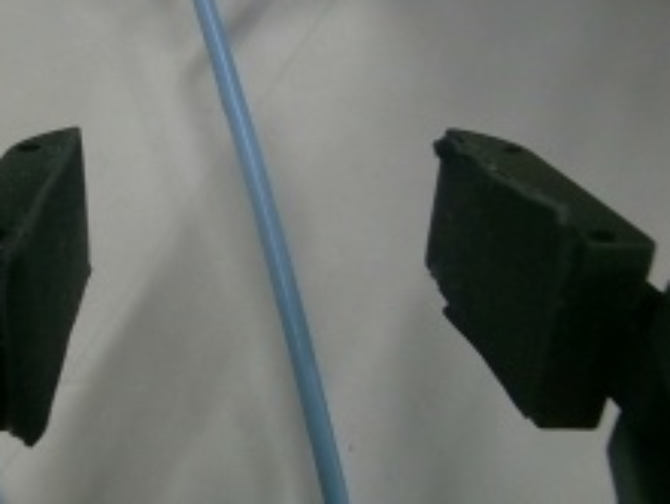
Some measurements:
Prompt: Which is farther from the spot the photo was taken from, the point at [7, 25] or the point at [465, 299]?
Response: point at [7, 25]

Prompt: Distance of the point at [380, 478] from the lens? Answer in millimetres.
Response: 137

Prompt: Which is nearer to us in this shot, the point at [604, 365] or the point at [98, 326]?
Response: point at [604, 365]

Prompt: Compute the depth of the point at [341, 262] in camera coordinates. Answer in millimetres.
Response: 149

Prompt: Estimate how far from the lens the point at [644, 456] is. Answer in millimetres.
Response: 80

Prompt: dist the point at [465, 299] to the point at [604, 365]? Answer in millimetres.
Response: 24

